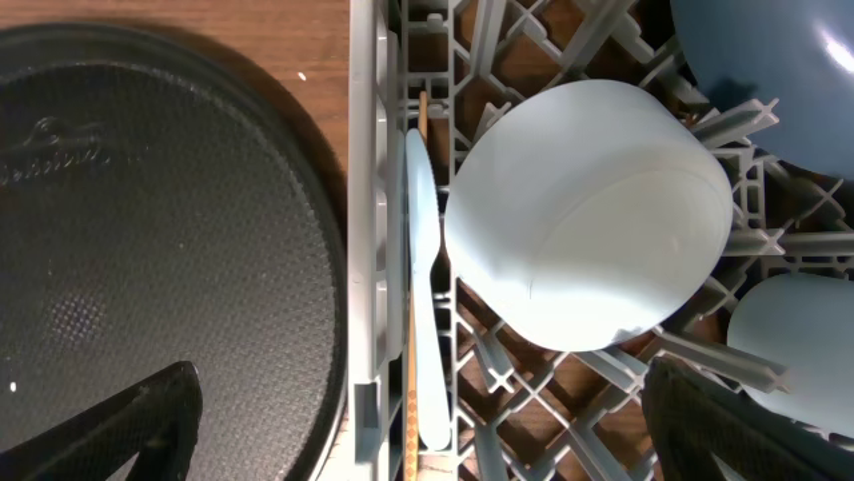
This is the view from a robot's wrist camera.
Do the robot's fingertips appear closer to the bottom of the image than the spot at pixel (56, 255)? Yes
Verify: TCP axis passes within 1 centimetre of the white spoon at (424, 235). No
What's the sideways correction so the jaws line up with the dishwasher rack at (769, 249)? Right by 13.4 centimetres
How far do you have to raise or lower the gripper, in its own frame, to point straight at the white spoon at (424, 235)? Down by 2.6 centimetres
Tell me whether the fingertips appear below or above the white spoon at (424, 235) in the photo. Below
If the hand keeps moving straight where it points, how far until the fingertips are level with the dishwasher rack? 7.9 centimetres
